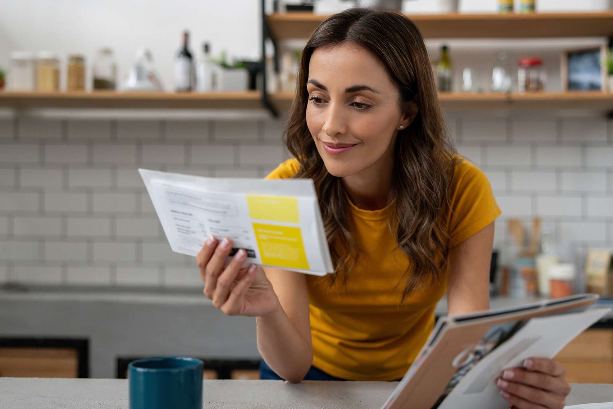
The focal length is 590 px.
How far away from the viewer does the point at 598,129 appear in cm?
294

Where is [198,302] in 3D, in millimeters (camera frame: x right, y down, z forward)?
(-456, 411, 2509)

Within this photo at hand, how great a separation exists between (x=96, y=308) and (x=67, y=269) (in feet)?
2.28

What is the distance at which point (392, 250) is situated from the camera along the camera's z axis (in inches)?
51.5

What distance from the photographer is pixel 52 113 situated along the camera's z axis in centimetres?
314

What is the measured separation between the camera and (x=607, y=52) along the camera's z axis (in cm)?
275

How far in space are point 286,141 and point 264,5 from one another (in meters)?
1.49

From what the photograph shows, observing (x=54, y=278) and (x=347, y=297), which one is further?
(x=54, y=278)

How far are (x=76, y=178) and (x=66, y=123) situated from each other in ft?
0.97

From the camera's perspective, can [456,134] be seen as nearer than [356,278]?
No

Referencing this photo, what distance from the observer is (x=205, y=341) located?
249 centimetres

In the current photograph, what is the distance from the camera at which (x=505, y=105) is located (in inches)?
110

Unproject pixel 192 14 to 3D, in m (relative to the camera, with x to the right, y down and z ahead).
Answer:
(-0.59, -0.99, 3.13)

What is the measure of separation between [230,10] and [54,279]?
65.9 inches

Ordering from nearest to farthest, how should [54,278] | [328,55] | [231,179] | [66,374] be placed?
1. [231,179]
2. [328,55]
3. [66,374]
4. [54,278]

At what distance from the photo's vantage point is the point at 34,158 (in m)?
3.15

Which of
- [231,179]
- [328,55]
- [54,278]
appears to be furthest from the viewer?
[54,278]

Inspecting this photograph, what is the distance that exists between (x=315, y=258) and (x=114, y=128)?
2.57 metres

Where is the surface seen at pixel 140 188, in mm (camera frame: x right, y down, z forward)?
(-862, -81, 3108)

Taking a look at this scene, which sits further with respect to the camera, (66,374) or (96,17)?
(96,17)

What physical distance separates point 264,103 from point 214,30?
2.21ft

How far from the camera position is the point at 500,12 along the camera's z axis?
2689 mm

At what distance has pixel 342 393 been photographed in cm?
105
